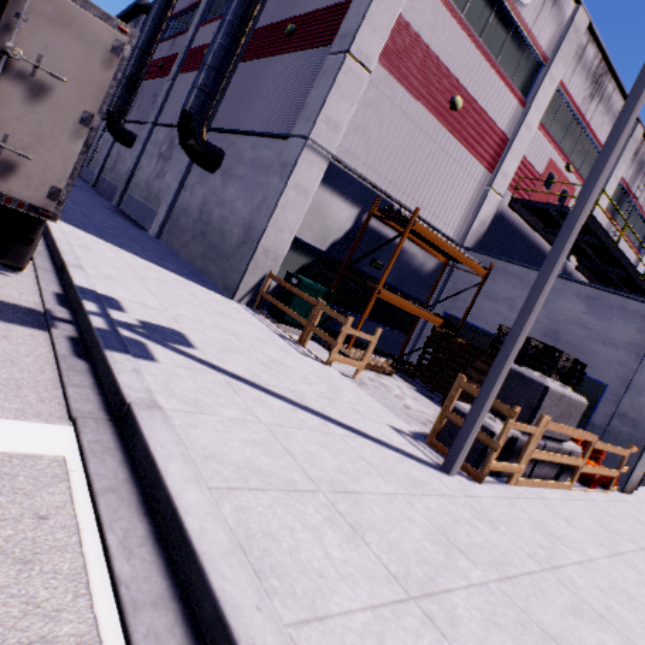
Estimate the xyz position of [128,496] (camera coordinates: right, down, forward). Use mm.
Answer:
(-1432, 1279, 3480)

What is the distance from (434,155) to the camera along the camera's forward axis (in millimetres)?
15025

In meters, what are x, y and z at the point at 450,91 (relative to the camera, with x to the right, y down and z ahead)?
(4.22, -7.63, 14.39)

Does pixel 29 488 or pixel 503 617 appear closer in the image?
pixel 29 488

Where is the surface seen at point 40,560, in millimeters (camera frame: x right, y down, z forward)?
(-1624, 1364, 2745)

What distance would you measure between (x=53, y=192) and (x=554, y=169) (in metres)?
19.5

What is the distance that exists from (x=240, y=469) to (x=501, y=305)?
1353 centimetres

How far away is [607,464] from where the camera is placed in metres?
12.1

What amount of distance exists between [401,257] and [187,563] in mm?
13991

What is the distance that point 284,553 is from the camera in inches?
132

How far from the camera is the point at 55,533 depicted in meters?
2.97

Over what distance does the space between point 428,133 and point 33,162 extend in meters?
12.0

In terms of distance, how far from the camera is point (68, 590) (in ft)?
8.70

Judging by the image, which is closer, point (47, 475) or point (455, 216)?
point (47, 475)

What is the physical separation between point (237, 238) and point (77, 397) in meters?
9.89

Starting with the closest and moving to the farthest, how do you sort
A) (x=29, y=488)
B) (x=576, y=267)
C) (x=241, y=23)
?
(x=29, y=488) < (x=241, y=23) < (x=576, y=267)

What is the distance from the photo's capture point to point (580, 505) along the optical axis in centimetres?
862

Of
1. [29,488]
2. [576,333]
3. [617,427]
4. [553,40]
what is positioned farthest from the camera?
[553,40]

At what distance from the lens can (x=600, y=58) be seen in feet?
59.5

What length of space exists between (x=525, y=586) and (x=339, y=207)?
1107 centimetres

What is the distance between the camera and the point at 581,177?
2052 cm

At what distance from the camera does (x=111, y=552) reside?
295 centimetres

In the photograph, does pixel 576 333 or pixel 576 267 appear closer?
pixel 576 333
